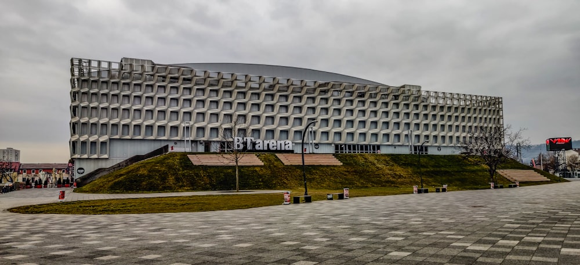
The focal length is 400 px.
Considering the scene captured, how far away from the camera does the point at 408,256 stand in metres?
10.2

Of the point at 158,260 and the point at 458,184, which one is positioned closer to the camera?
the point at 158,260

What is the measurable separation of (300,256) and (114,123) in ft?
241

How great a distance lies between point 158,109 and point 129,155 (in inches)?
408

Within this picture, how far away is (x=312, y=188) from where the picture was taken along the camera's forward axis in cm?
5566

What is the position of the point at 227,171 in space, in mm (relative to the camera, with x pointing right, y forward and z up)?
(-9416, 59531, -5771)

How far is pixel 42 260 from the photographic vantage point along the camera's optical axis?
34.2 ft

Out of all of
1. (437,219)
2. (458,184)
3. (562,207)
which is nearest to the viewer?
(437,219)

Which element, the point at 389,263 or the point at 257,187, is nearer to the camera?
the point at 389,263

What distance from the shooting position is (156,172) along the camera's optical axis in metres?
55.0

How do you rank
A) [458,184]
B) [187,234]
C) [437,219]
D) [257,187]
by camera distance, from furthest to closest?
[458,184] > [257,187] > [437,219] > [187,234]

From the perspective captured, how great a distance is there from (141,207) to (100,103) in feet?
176

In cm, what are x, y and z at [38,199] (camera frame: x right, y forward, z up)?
(-2556, 4044, -675)

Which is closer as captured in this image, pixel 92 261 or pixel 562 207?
pixel 92 261

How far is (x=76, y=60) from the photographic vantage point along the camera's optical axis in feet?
241

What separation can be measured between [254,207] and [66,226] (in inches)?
508

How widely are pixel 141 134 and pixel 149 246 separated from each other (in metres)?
69.3

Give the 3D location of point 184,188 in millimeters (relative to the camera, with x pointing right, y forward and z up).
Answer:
(-13619, 51188, -7201)

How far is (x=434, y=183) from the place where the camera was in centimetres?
6581

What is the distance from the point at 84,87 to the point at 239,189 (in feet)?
133

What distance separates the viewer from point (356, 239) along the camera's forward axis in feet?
43.1

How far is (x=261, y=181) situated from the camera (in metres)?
57.5

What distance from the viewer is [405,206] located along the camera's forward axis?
2747 cm
